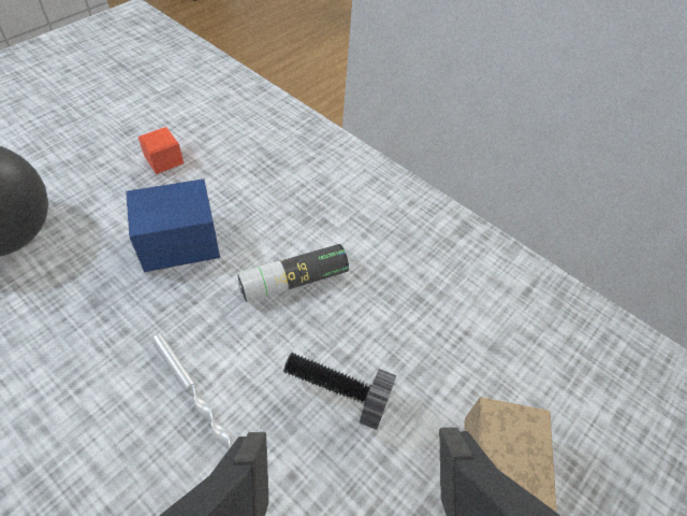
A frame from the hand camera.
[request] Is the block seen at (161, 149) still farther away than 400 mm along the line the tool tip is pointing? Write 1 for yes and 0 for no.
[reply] 0
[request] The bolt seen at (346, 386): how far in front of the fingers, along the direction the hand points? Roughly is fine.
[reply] 103 mm
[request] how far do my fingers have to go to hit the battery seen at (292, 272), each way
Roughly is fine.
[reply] left by 35 mm, up by 48 mm, forward by 147 mm
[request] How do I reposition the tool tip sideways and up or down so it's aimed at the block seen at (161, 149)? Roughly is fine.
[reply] left by 130 mm, up by 127 mm
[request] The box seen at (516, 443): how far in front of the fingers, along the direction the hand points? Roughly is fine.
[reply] 79 mm
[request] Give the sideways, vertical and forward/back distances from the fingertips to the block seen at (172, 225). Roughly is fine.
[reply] left by 103 mm, up by 75 mm, forward by 140 mm
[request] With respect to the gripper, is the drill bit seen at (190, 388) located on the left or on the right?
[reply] left
